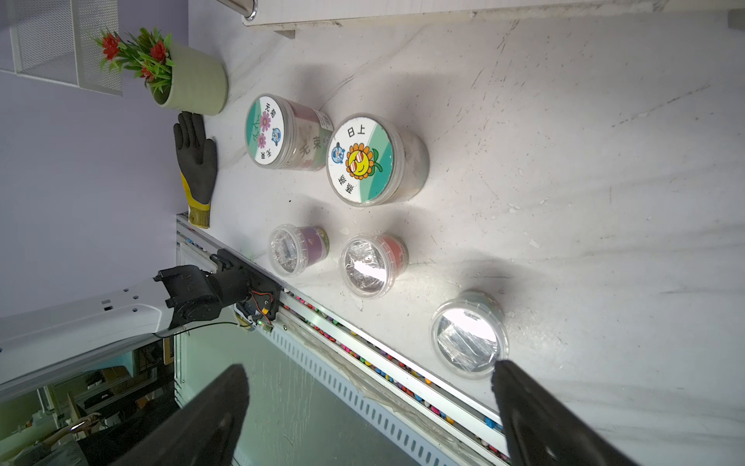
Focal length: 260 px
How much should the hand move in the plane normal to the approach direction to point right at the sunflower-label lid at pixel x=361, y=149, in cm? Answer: left 0.9; up 3.8
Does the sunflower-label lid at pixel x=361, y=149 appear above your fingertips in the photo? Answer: Yes.
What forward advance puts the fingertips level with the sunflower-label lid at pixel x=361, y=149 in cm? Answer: 19.1
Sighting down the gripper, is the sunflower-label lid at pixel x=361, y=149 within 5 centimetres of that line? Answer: Yes.
